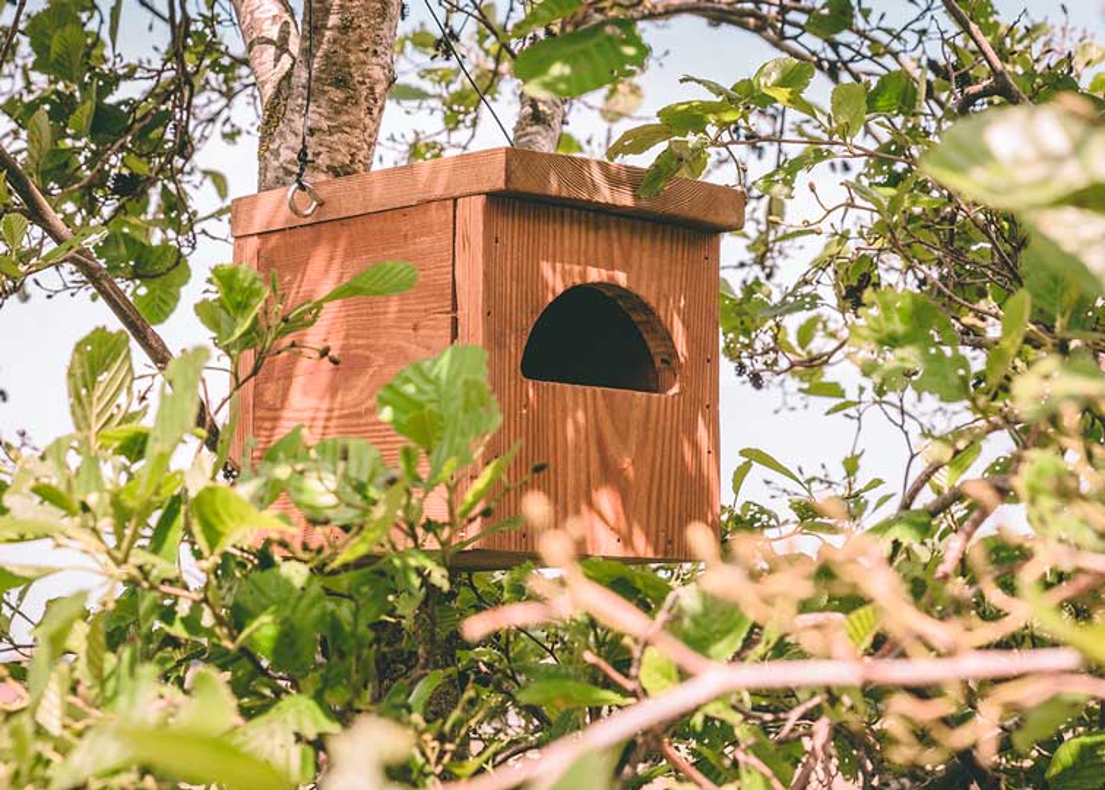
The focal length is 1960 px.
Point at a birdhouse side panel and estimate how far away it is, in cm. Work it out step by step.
Pixel: (605, 424)
Opposite edges: (550, 205), (655, 559)
Size in the image = √((655 − 550)² + (559 − 205)²) = 369 px
True size ≈ 28.6 cm
Distance from the camera = focal length × true size ÷ size in the image = 1960 × 28.6 ÷ 369 = 151.9 cm
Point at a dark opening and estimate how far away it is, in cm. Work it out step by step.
Pixel: (601, 341)
Opposite edges: (529, 332), (674, 351)
Size in the image = √((674 − 529)² + (351 − 332)²) = 146 px
True size ≈ 12.8 cm
Distance from the camera = focal length × true size ÷ size in the image = 1960 × 12.8 ÷ 146 = 171.8 cm
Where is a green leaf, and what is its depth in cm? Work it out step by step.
Pixel: (1019, 157)
Opposite edges: (921, 161), (1104, 154)
Size in the image = √((1104 − 921)² + (161 − 154)²) = 183 px
True size ≈ 8.3 cm
Distance from the camera = focal length × true size ÷ size in the image = 1960 × 8.3 ÷ 183 = 88.9 cm
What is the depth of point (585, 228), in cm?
152.9
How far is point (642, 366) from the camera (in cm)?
162.9
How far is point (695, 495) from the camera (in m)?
1.561
